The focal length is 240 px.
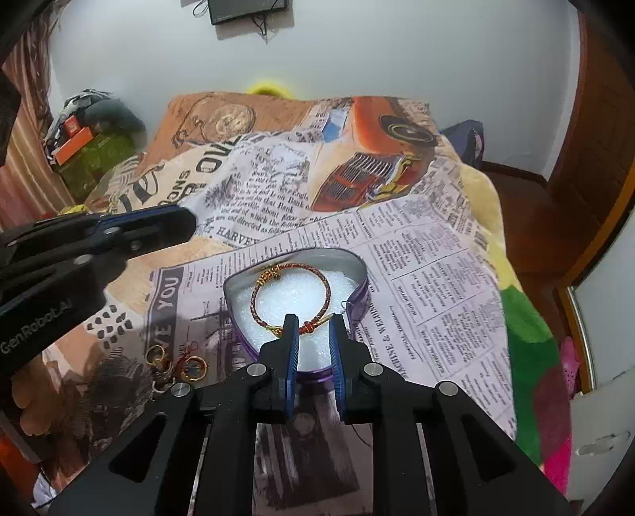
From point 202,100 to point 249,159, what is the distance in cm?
41.3

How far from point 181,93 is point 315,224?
1.493 m

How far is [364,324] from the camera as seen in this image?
0.169 metres

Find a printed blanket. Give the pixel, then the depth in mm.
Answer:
[222,119], 484 mm

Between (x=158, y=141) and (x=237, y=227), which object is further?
(x=158, y=141)

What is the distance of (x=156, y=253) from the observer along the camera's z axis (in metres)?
0.228

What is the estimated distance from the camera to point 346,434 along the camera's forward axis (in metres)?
0.113

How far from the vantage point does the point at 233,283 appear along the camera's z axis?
17.1 cm

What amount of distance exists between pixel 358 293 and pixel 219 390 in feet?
0.347

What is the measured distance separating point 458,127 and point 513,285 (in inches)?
50.42

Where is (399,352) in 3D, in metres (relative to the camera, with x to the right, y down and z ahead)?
(0.061, 0.061, 0.150)

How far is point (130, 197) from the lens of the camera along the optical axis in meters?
0.303

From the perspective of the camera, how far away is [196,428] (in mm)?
56

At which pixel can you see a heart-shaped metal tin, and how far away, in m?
(359, 274), 0.165 m

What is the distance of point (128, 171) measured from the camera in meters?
0.789

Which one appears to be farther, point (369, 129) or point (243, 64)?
point (243, 64)

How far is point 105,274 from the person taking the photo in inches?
2.37

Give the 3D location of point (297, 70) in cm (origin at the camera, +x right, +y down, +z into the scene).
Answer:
(-6.4, -101.0, 99.9)

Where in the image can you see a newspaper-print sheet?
[429,286]
